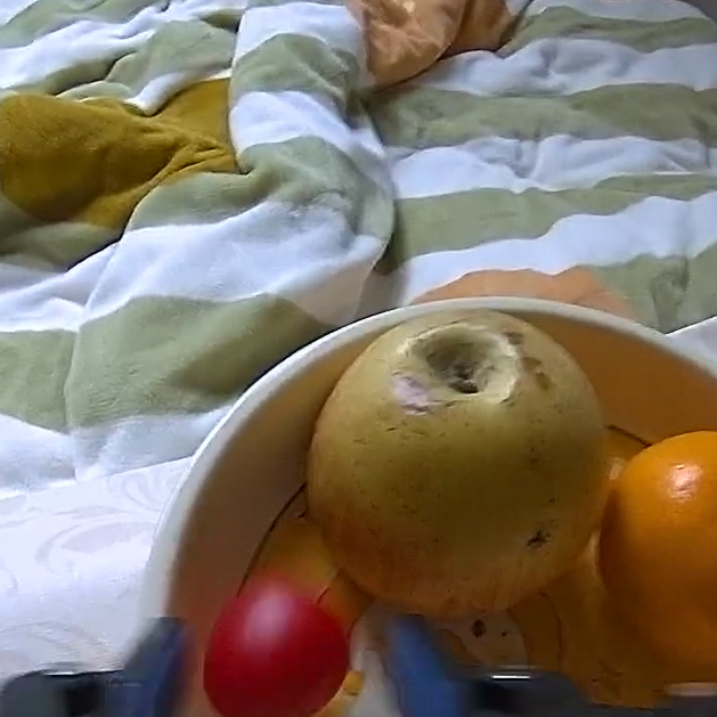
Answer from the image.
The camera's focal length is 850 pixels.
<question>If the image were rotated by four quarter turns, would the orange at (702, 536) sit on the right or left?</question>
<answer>Right.</answer>
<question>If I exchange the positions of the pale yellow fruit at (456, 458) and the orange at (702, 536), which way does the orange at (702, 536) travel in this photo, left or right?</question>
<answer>Left.</answer>
